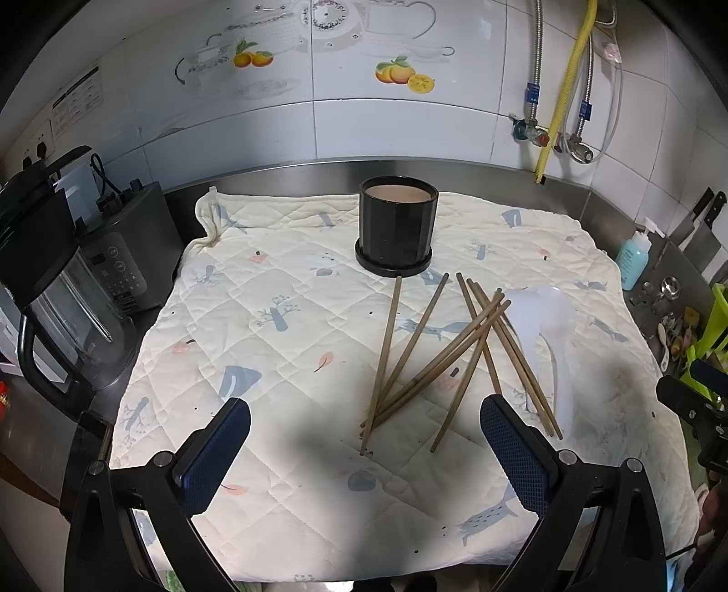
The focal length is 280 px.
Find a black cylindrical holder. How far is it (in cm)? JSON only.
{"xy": [398, 208], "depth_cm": 30.9}
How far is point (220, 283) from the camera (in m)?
0.370
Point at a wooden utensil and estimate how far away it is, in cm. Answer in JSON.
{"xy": [398, 282], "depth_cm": 37.1}
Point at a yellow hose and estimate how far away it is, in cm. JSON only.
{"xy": [559, 118], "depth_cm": 34.3}
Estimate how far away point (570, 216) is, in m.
0.523
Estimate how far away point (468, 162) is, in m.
0.438
